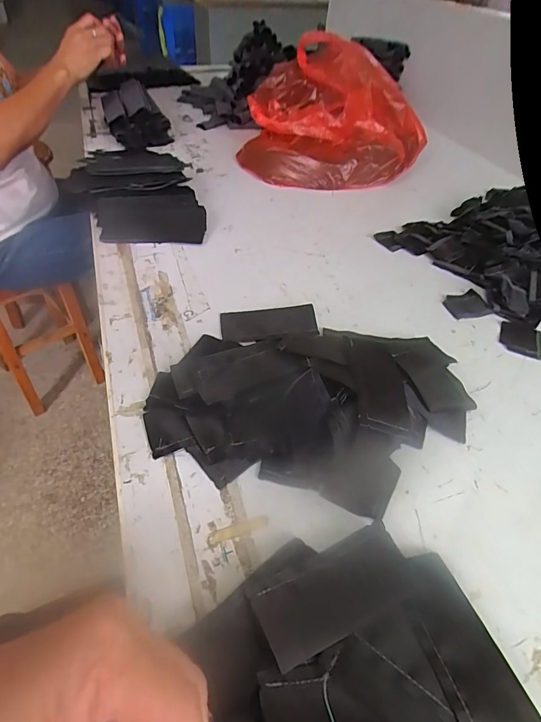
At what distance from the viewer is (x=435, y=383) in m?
0.415

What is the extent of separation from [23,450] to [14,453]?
0.084 feet

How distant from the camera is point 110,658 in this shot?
133 mm

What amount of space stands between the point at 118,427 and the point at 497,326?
469 millimetres

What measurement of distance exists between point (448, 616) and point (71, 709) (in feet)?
0.812

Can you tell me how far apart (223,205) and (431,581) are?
25.25 inches

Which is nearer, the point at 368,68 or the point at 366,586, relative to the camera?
the point at 366,586

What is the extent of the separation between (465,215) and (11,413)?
136.2 cm

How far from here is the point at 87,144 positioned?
0.931m

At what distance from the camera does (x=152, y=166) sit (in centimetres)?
69.4

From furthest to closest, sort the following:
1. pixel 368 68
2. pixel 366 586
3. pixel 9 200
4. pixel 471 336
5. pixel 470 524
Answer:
pixel 9 200 > pixel 368 68 > pixel 471 336 > pixel 470 524 > pixel 366 586

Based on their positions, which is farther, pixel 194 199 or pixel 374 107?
pixel 374 107

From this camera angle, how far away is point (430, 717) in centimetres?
23.6

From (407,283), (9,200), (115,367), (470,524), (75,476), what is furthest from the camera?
(75,476)

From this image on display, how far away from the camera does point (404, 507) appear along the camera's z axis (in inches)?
13.79

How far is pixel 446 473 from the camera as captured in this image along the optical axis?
0.375 m

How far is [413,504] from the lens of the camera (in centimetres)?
35.3

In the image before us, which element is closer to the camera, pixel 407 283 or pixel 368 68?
pixel 407 283

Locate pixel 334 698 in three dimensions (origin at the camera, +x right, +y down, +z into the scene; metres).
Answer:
(0.037, 0.195, 0.238)

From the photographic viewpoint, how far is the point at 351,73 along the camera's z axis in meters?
0.803

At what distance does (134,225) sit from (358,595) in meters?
0.640

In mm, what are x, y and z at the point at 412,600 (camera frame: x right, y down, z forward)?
(97, 164, 283)

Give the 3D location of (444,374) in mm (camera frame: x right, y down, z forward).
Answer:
(179, 14, 422)
